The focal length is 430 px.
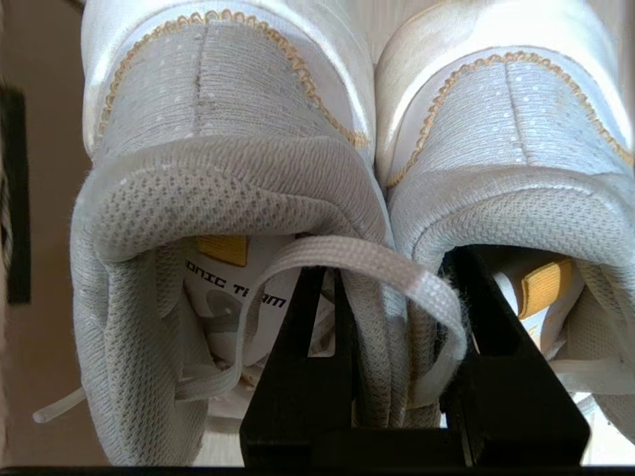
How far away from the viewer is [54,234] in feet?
0.826

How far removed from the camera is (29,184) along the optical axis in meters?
0.232

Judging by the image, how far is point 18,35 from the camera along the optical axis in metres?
0.227

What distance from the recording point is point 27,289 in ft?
0.777

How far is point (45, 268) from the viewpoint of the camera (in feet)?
0.815

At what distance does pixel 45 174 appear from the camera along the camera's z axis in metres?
0.241
